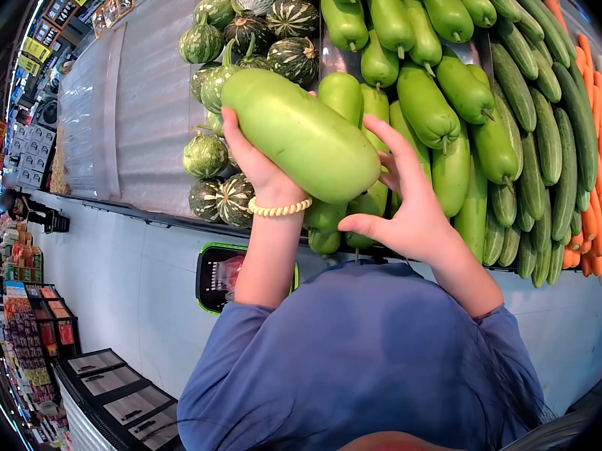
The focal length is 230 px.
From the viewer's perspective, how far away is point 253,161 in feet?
0.73

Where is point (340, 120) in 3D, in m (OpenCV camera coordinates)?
(0.034, -0.089, 0.180)

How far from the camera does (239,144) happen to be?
8.44 inches

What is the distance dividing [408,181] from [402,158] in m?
0.02

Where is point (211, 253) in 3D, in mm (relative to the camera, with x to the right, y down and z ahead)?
(-478, 156, 1179)

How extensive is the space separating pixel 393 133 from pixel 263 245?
0.618 ft

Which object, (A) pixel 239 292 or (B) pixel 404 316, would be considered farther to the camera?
(A) pixel 239 292

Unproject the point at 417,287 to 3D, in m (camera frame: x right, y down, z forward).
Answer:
(0.143, 0.076, 0.252)

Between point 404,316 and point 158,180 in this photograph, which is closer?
point 404,316

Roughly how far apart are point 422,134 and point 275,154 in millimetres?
219

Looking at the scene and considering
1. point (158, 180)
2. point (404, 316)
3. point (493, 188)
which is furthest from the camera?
point (158, 180)

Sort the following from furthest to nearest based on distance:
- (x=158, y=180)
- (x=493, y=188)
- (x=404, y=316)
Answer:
(x=158, y=180), (x=493, y=188), (x=404, y=316)

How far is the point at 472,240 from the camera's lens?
1.069 feet

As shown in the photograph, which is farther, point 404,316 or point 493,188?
point 493,188

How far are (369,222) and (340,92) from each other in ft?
0.76

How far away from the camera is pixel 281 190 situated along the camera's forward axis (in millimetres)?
236

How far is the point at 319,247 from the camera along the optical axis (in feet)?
1.34

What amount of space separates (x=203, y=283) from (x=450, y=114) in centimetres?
126.1

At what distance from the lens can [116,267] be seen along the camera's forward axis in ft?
6.24

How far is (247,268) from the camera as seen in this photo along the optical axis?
0.31m

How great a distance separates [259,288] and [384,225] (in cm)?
19.1

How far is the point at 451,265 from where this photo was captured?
18.8 cm

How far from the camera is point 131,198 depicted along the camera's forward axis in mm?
678
